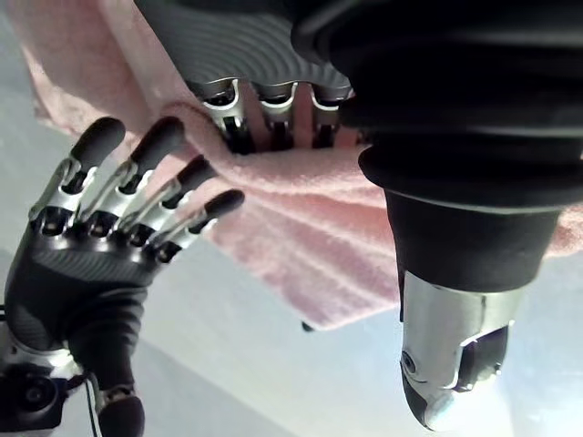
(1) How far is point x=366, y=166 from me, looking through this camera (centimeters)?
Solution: 6.6
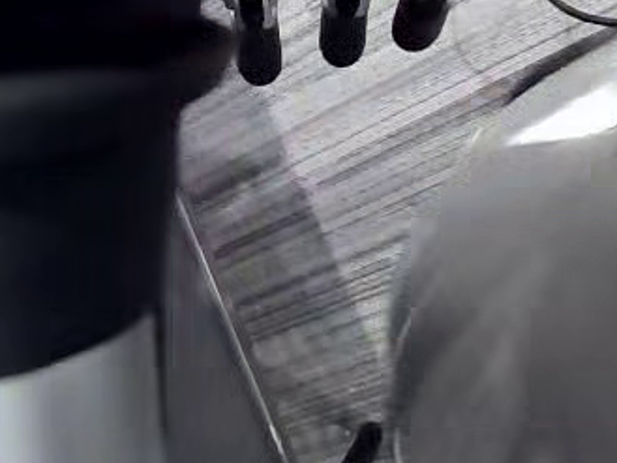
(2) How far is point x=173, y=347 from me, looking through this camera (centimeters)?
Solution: 38.8
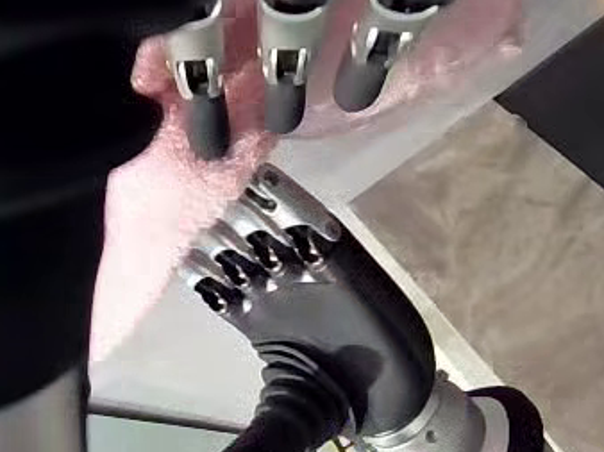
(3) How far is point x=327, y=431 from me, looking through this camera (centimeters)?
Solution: 25.2
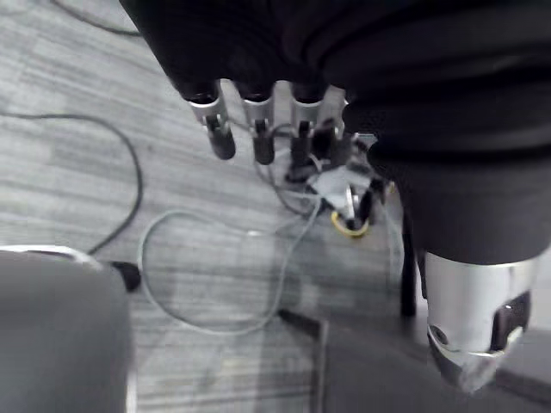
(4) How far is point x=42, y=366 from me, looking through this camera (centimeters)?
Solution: 13.6
